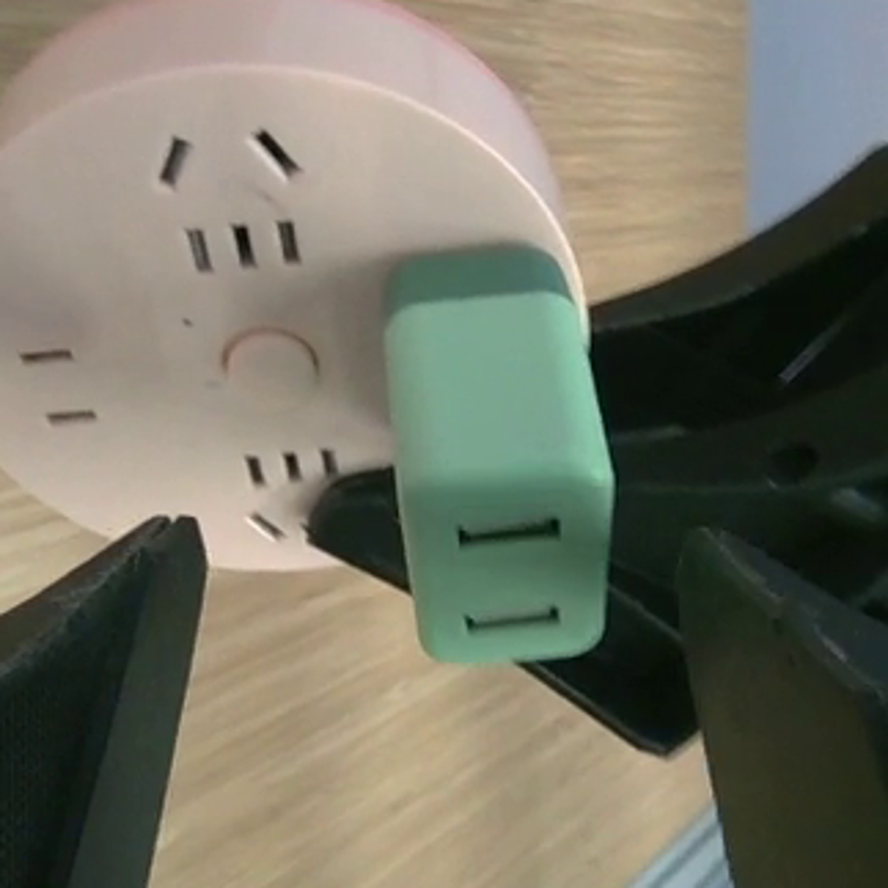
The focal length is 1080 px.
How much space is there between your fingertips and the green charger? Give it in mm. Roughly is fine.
26 mm

